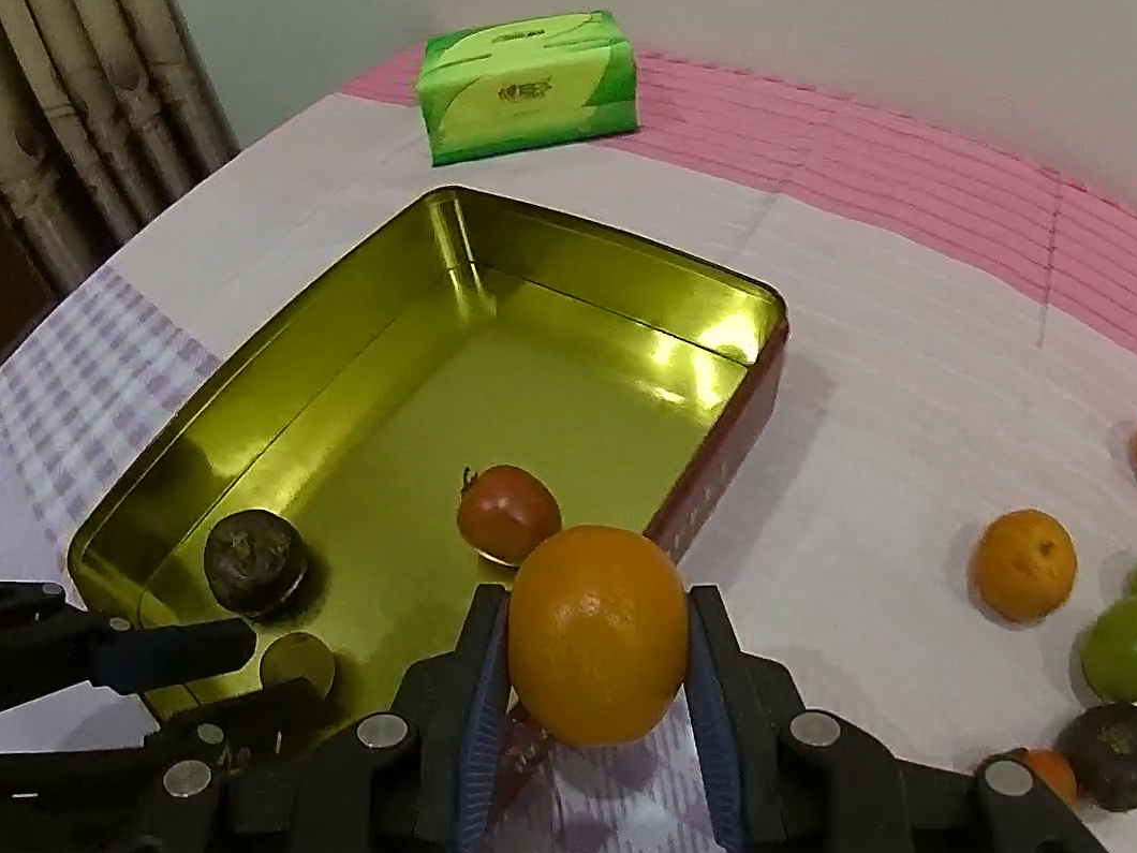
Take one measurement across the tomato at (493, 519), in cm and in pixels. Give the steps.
Physical size ≈ 3.1 cm
Edge pixels: (466, 543), (538, 480)
Size in the image = √((538 - 466)² + (543 - 480)²) = 96 px
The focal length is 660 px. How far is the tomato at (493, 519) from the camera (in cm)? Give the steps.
Distance from the camera = focal length × physical size / size in the image = 660 × 3.1 / 96 = 21.3 cm
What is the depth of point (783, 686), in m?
0.089
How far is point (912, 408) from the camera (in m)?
0.244
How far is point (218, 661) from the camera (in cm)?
17.5
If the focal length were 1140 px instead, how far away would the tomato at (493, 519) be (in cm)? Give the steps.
Distance from the camera = focal length × physical size / size in the image = 1140 × 3.1 / 96 = 36.8 cm
